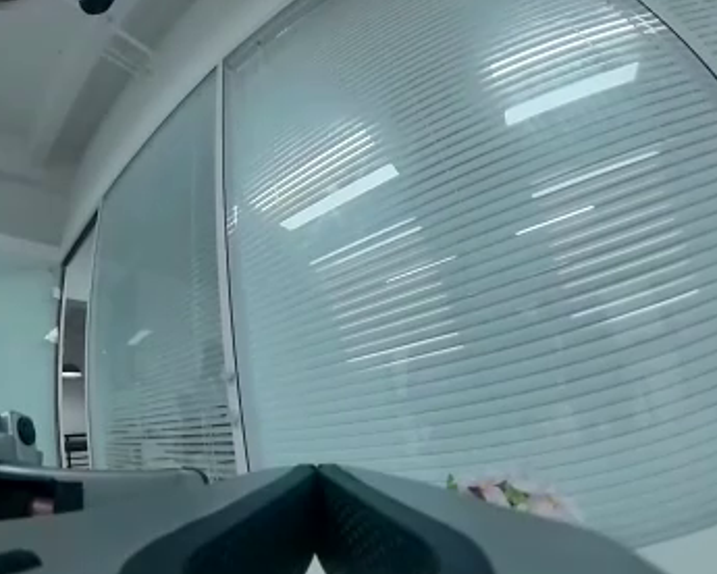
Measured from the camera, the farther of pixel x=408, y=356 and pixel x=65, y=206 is pixel x=65, y=206.
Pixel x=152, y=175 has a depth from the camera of one hundred nine centimetres.
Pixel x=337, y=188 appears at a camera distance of sixty-four centimetres.
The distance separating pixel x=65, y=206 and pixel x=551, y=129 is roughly three hundred ten centimetres.
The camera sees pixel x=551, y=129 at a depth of forty-six centimetres.
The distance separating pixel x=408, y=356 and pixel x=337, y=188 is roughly thirty-seven centimetres.
